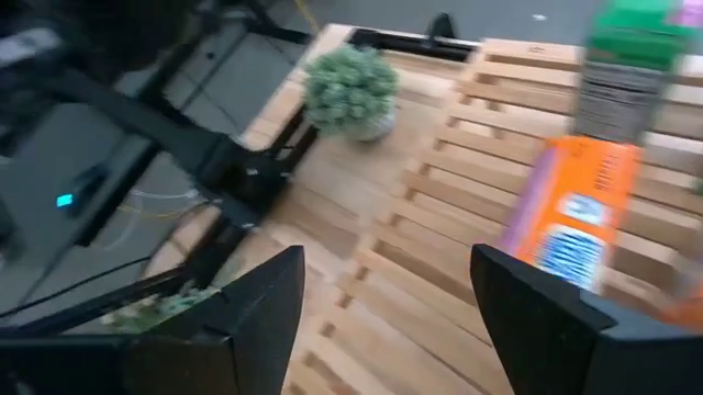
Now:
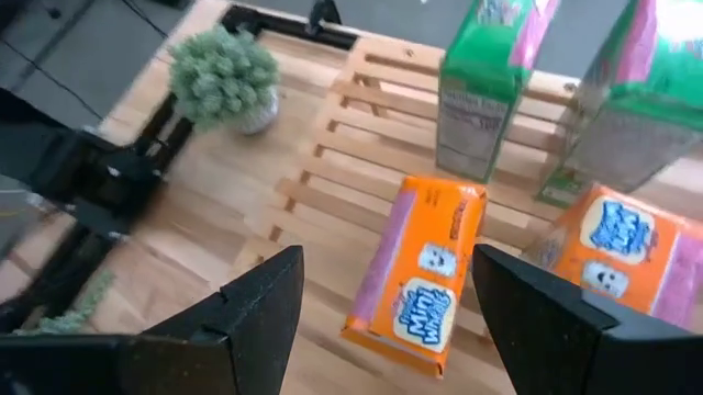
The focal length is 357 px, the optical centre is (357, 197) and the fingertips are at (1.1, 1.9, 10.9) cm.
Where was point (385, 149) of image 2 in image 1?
[510, 143]
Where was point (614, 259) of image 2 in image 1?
out of view
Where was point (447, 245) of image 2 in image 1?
[593, 195]
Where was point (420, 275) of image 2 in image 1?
[562, 222]
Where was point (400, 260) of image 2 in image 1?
[540, 209]
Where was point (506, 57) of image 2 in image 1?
[668, 16]
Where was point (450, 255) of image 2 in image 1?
[597, 204]
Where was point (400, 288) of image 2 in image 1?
[540, 232]
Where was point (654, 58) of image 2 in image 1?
out of view
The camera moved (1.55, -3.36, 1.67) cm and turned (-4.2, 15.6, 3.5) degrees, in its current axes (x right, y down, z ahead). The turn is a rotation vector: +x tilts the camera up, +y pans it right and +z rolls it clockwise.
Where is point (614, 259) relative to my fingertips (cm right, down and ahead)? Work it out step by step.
Match in image 1: out of view, so can't triangulate
Estimated depth ~ 12.2 cm
Right of the camera = (x - centre x) * depth / focal length = (614 - 357) * 12.2 / 357 = 8.8 cm
Down from the camera = (y - centre y) * depth / focal length = (259 - 197) * 12.2 / 357 = 2.1 cm
Offset = (right, down, depth) - fingertips = (8.8, 2.1, 12.2) - (1.1, 1.9, 10.9) = (7.7, 0.2, 1.3) cm
If I closed now, would that point be between the fingertips? no
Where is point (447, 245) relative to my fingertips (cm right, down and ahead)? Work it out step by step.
Match in image 1: (593, 195)
Lens distortion: small
Corrected for the turn = (593, 195) rotated by (4.2, -15.6, -3.5) degrees = (472, 161)
Parallax in y = 161 - 245 = -84 px
Pixels from centre = 161 - 197 = -36 px
Depth = (focal length * move down - pixels from centre * move ahead) / parallax = (357 * (-3.36) - (-36) * 1.67) / (-84) = (-1199.52 - (-60.12)) / (-84) = -1139.4 / (-84) = 13.6 cm
Right of the camera = (x - centre x) * depth / focal length = (447 - 357) * 13.6 / 357 = 3.4 cm
Down from the camera = (y - centre y) * depth / focal length = (245 - 197) * 13.6 / 357 = 1.8 cm
Offset = (right, down, depth) - fingertips = (3.4, 1.8, 13.6) - (1.1, 1.9, 10.9) = (2.3, -0.1, 2.7) cm
If I closed now, would that point be between the fingertips? no
